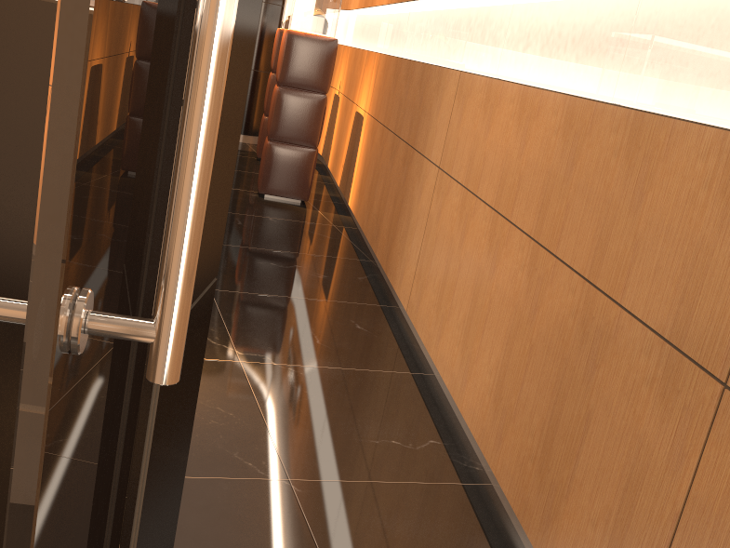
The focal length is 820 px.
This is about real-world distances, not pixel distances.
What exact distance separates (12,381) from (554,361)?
5.62 feet

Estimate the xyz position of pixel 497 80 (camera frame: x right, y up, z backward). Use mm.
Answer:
(584, 858, -3680)

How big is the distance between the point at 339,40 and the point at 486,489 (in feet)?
25.6

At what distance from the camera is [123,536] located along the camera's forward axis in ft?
4.99

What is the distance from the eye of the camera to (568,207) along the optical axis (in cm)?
272

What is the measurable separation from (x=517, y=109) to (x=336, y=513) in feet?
5.69

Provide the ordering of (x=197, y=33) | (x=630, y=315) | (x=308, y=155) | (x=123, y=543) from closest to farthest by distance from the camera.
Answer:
(x=197, y=33), (x=123, y=543), (x=630, y=315), (x=308, y=155)

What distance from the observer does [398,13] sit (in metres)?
6.44

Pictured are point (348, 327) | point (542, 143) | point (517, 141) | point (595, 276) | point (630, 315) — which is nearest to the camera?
point (630, 315)

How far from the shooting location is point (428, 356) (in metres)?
4.28

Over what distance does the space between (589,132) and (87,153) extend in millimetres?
2352

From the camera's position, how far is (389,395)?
12.3ft

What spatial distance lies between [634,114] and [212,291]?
1341 millimetres

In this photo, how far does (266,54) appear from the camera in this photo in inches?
409

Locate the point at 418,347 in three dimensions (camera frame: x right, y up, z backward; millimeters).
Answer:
(287, -394, -4450)

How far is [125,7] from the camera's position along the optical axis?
565 millimetres

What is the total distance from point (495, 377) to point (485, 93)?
1.40 metres

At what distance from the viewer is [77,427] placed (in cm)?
67

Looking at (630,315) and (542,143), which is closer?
(630,315)

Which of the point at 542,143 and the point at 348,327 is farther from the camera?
the point at 348,327

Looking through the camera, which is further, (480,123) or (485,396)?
(480,123)

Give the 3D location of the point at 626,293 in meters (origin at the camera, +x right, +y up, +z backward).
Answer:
(0.70, -0.05, -2.27)

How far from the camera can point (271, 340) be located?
4.09m
